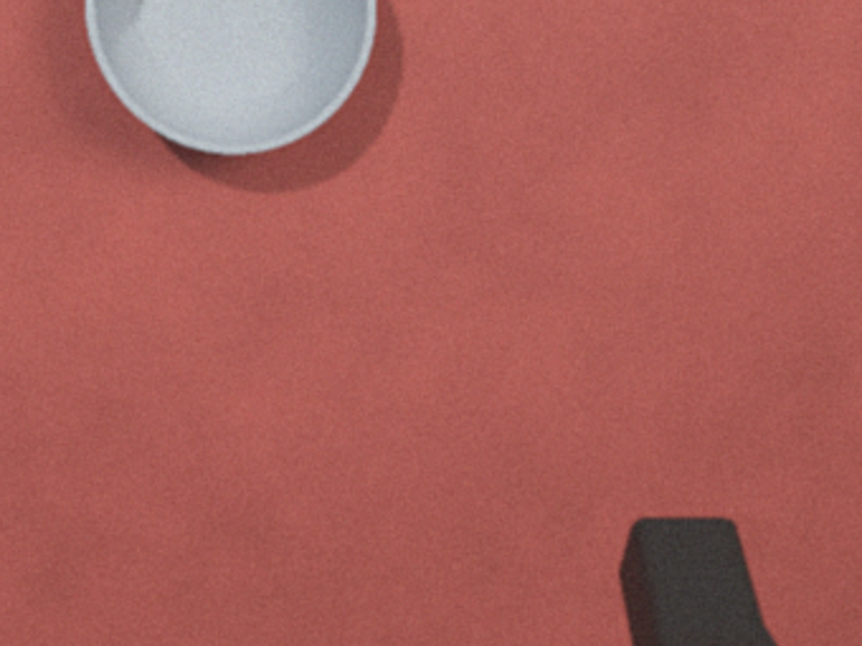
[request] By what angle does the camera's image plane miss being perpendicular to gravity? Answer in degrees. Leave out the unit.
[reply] 23
